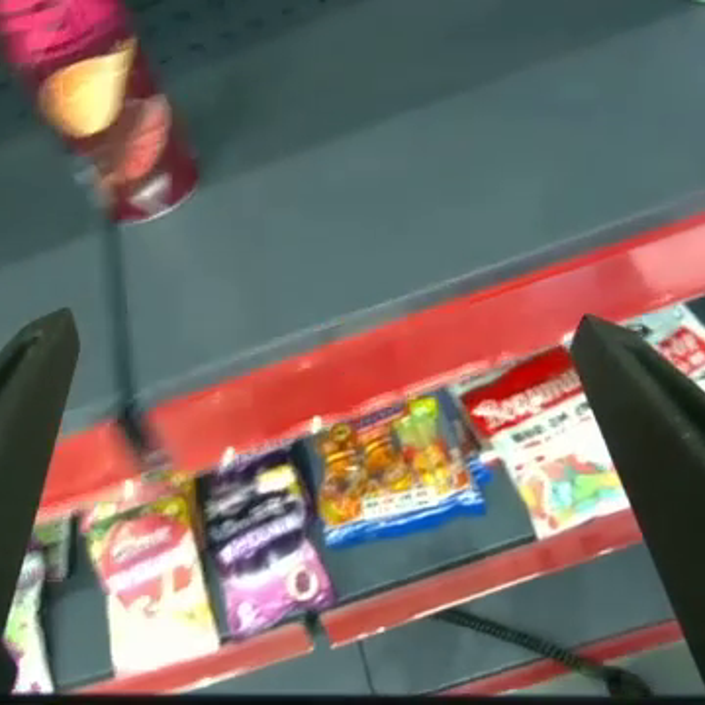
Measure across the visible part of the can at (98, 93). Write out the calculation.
Real size: about 5.9 cm
Edge pixels: (48, 120), (148, 67)
Apparent size = sqrt((148 - 48)^2 + (120 - 67)^2) = 113 px
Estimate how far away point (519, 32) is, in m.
0.394
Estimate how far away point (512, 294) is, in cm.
28.5
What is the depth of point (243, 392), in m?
0.296
